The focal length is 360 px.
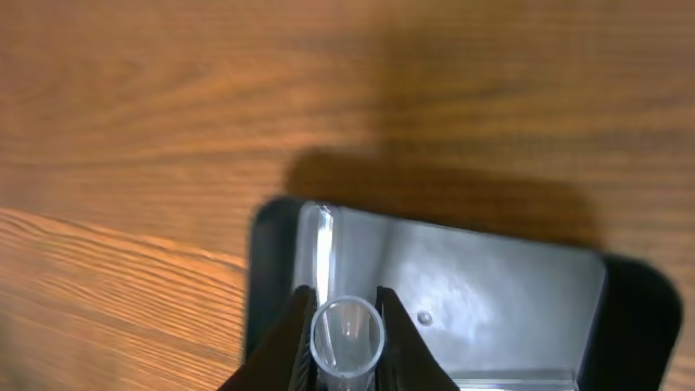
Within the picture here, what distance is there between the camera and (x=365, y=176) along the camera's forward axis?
20.4cm

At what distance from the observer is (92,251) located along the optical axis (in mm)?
278

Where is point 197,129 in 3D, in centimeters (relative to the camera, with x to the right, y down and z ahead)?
(-10.0, -4.6, 23.4)

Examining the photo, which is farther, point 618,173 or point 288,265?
point 288,265

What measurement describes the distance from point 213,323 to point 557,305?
0.22 meters

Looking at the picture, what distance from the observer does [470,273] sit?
0.628 feet

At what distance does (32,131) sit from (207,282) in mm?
195

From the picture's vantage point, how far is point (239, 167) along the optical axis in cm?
22.8

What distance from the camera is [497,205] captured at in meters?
0.18

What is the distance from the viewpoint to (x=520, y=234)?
0.600 ft

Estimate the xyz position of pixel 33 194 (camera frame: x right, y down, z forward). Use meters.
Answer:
(-0.260, -0.004, 0.291)

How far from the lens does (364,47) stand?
0.641 feet

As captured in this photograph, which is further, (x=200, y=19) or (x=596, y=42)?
(x=200, y=19)

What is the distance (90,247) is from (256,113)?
0.18 m

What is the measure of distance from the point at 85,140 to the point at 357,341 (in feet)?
0.95

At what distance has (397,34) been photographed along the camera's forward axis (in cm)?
18.9

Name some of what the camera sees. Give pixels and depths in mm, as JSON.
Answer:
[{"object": "tray", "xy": [490, 293], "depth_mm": 190}]

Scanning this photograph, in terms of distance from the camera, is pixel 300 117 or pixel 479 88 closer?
pixel 479 88
